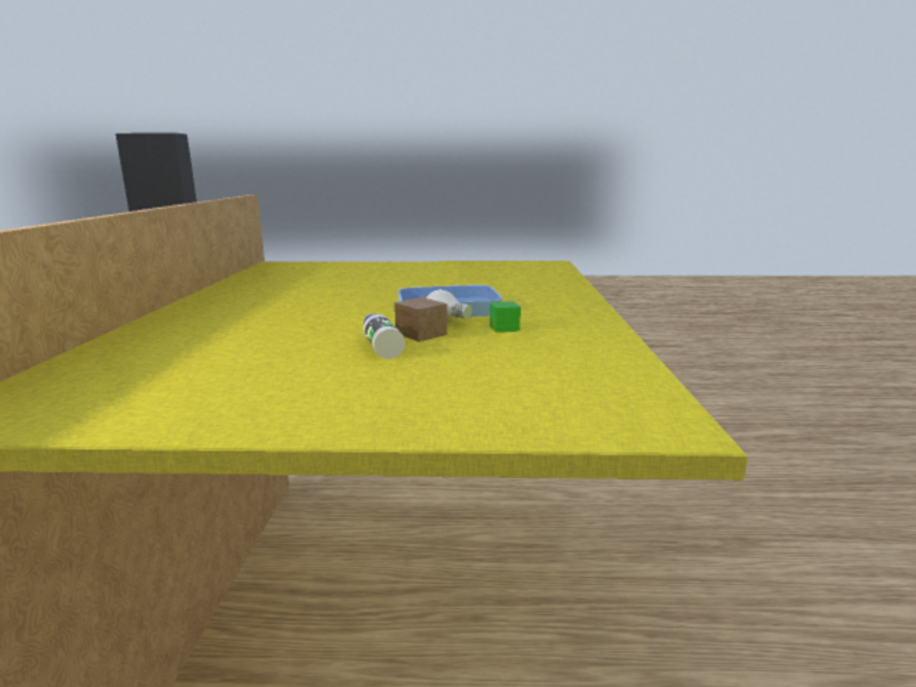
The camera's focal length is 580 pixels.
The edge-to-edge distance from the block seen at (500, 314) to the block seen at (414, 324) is 81 millimetres.
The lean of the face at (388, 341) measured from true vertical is 0 deg.
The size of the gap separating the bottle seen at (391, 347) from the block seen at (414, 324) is 22 millimetres.
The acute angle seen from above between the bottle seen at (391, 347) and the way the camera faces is 19 deg.
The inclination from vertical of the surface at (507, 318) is 0 deg.
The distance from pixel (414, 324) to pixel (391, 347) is 93 millimetres.
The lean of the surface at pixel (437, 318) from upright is 0 deg.
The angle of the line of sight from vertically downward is 72 deg.
